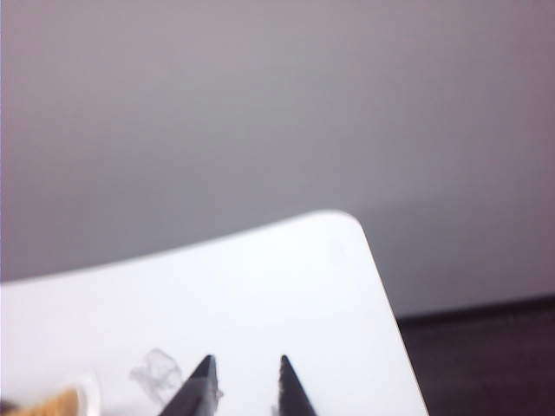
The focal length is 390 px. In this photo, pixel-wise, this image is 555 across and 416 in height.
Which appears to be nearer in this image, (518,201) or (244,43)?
(244,43)

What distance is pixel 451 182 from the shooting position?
0.827 meters

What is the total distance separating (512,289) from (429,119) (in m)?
0.587

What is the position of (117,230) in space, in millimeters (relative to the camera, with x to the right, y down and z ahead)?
(-361, 53, 866)

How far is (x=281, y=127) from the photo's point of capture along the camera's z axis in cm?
73.5

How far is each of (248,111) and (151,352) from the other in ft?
1.517

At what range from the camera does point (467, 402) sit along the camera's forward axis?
3.039ft

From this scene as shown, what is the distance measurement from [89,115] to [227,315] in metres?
0.501

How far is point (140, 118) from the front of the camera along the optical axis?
712 millimetres

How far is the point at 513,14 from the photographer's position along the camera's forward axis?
63.7 cm

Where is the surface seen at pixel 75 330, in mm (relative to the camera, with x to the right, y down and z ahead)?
(-220, 131, 420)

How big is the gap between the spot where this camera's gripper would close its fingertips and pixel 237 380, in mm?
262

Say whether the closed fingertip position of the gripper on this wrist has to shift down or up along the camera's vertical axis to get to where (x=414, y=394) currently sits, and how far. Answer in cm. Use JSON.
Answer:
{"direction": "down", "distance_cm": 10.3}

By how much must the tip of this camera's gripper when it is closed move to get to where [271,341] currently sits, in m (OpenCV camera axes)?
(-0.001, 0.085, 0.262)

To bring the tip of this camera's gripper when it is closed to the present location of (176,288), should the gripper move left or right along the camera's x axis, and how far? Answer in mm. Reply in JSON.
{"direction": "left", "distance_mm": 110}

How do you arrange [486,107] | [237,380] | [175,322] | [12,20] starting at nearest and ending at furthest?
[237,380]
[175,322]
[12,20]
[486,107]

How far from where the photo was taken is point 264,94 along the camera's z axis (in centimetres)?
69.5

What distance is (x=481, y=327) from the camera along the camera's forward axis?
107.5 centimetres

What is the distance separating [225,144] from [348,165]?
0.246m

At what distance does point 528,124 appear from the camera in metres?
0.754

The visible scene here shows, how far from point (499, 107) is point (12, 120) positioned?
0.882 meters

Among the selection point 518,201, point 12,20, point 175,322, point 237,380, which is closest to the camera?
point 237,380

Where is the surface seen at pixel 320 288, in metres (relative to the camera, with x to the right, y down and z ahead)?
(0.038, 0.083, 0.400)

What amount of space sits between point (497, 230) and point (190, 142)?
0.714 meters

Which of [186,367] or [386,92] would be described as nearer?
[186,367]

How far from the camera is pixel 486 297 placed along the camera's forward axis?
1060mm

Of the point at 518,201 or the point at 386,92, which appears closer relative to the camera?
the point at 386,92
